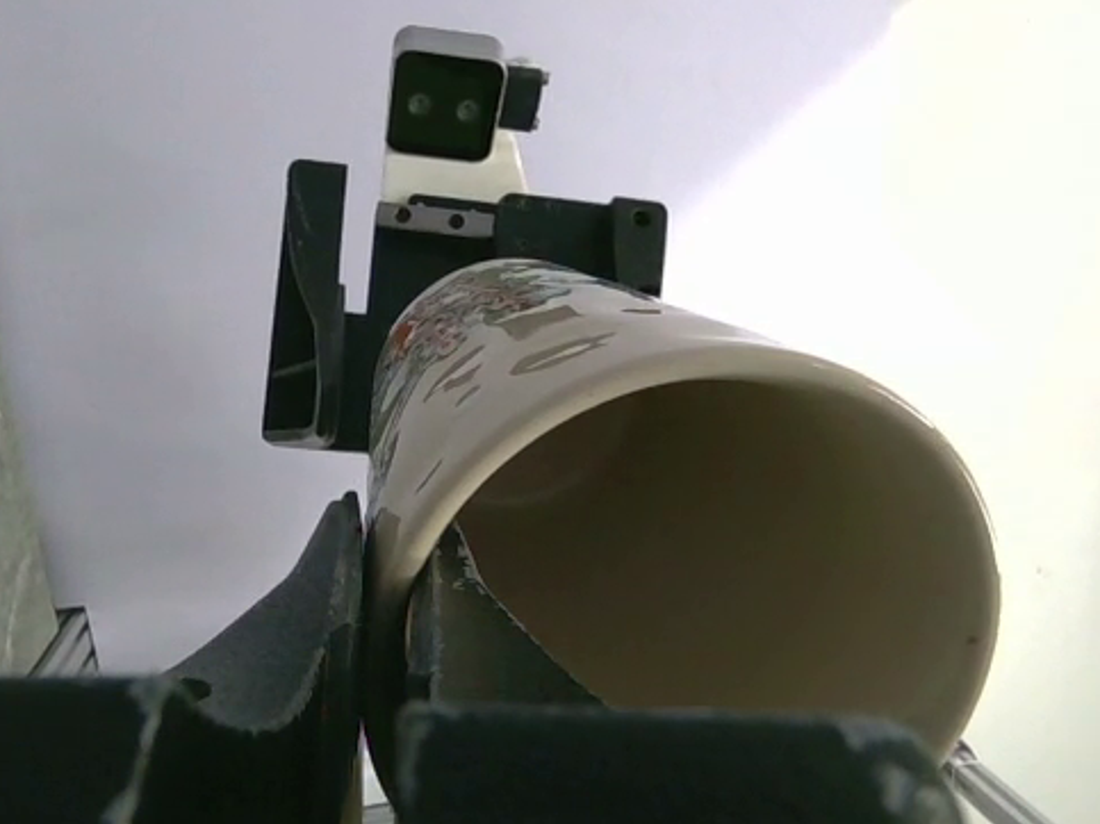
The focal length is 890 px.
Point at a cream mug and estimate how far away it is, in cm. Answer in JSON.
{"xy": [704, 511], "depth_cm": 18.8}
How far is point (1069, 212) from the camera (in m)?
0.956
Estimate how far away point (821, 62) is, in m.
0.862
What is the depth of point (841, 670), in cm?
14.9
